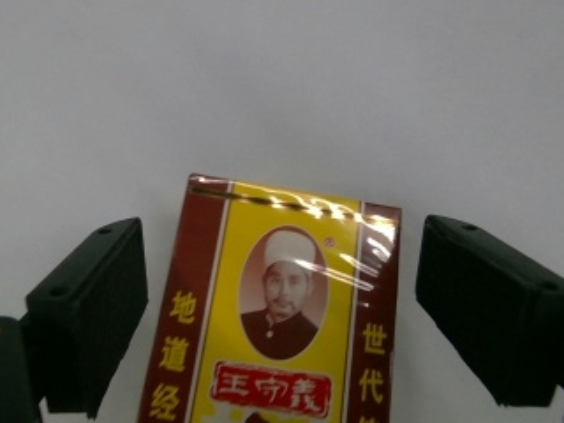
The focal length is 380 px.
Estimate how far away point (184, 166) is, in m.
0.133
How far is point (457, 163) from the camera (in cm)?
13.7
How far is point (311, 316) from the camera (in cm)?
9.6
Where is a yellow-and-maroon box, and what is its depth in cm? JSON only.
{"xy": [272, 351], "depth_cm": 9.3}
